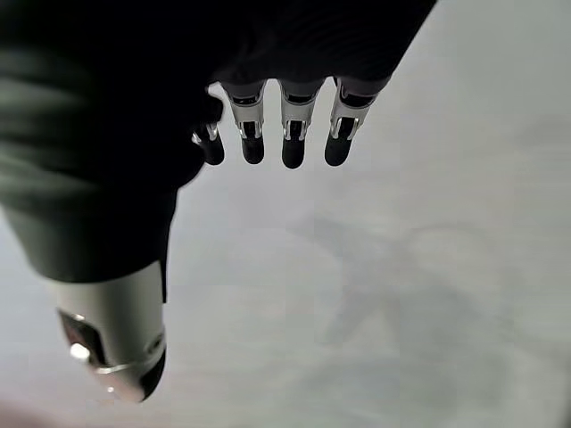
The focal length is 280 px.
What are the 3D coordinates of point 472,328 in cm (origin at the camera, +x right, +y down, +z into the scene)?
(27.8, 14.2, 38.9)

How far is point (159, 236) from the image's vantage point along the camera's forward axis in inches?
2.65

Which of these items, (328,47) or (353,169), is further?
(353,169)

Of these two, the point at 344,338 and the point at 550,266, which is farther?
the point at 550,266

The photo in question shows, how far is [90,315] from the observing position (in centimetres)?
6.2

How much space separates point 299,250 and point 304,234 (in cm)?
1.9

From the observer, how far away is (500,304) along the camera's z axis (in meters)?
0.406

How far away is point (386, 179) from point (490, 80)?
0.230 m

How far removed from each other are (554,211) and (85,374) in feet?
2.165

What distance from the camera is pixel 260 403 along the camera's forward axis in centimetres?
29.4

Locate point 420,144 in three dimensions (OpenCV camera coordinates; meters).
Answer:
(0.189, -0.103, 0.357)

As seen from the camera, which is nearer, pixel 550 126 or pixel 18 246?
pixel 18 246

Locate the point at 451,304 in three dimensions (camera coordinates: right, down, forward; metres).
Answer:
(0.239, 0.105, 0.376)

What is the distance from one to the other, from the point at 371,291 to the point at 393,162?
0.158 m

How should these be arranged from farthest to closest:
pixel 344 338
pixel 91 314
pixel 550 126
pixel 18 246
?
pixel 550 126 → pixel 344 338 → pixel 18 246 → pixel 91 314

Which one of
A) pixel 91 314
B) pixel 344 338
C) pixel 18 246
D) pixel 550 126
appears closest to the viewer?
pixel 91 314

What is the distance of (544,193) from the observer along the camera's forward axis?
1.430 feet

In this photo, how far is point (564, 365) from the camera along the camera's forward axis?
460mm

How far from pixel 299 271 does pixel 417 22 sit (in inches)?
10.00

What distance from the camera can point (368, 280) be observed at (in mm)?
335

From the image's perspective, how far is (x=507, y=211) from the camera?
16.10 inches

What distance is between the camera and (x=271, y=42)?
0.068m

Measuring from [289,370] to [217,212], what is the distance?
0.186 meters
